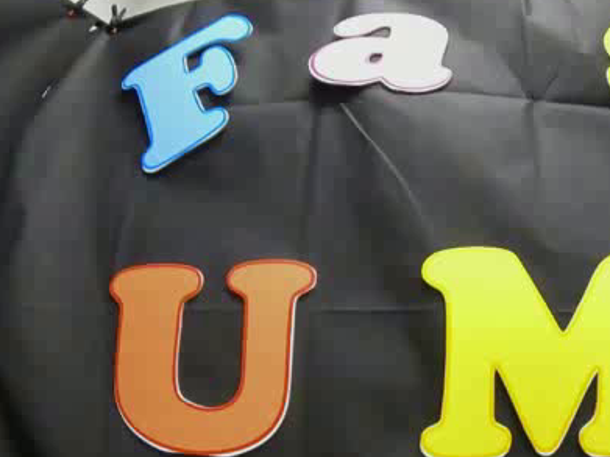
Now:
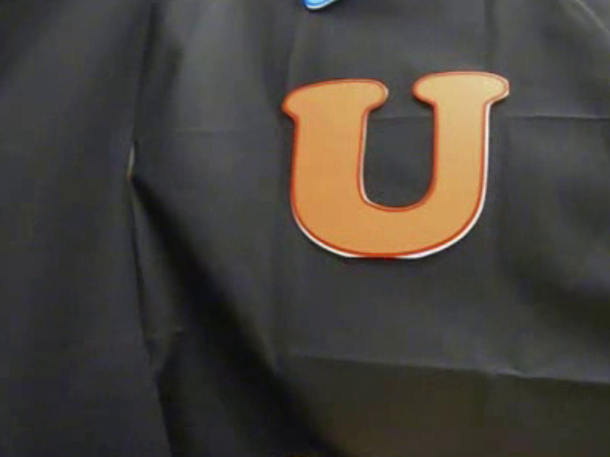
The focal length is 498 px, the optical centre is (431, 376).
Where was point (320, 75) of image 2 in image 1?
[145, 254]
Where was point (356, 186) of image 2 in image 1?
[171, 381]
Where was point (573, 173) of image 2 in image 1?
[375, 369]
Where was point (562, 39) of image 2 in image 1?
[374, 217]
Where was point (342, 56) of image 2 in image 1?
[169, 231]
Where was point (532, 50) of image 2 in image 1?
[345, 230]
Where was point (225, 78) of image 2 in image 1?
[66, 249]
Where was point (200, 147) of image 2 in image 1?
[39, 321]
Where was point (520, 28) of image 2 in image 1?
[335, 204]
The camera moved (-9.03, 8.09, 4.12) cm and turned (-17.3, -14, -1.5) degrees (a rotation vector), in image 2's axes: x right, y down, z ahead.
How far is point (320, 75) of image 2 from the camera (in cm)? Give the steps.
Same point in image 1: (145, 254)
Lens distortion: too large to triangulate
Depth ≈ 54.3 cm
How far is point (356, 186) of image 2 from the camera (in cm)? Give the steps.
Same point in image 1: (171, 381)
Lens distortion: too large to triangulate
Depth ≈ 57.7 cm
